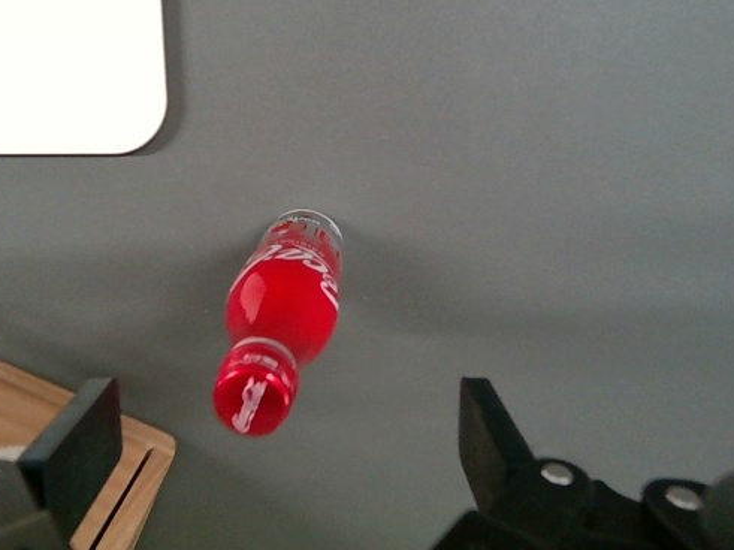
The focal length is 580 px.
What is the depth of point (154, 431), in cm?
39.6
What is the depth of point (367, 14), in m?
0.348
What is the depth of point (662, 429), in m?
0.388
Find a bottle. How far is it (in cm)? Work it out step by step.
Pixel: (284, 295)
Edges: (226, 315), (333, 330)
Apparent size = √((333 - 226)² + (330 - 315)²) = 108 px
Physical size ≈ 4.9 cm
Distance = focal length × physical size / apparent size = 580 × 4.9 / 108 = 26.3 cm
